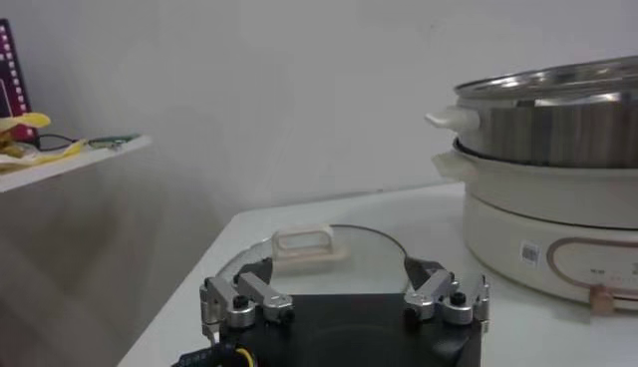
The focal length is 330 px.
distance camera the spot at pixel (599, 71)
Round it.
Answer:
0.46 m
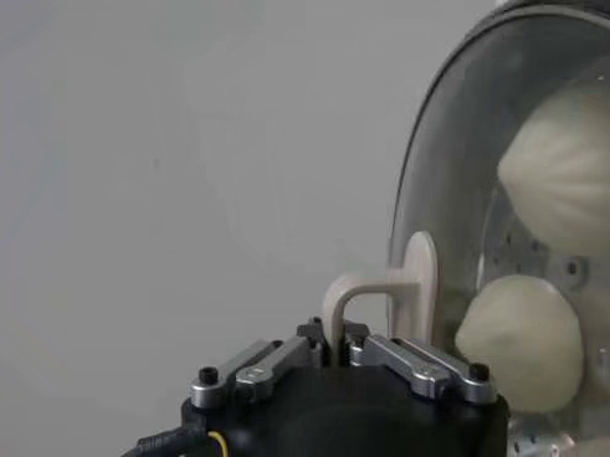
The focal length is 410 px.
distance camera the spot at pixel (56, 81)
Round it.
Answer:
0.48 m
